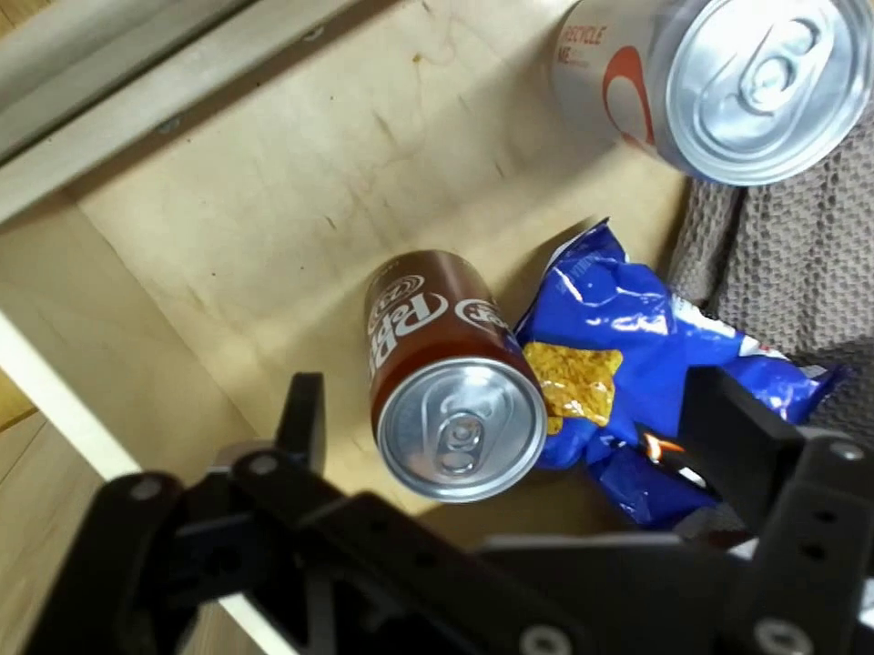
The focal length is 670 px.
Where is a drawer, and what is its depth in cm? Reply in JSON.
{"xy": [264, 209], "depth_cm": 28.6}
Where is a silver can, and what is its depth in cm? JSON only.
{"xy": [719, 86], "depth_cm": 17.5}
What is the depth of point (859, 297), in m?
0.26
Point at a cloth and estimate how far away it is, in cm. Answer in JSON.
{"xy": [838, 209], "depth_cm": 24.8}
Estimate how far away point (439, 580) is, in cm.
8.2
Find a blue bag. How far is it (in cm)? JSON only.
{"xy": [642, 364], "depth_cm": 27.4}
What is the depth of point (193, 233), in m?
0.29
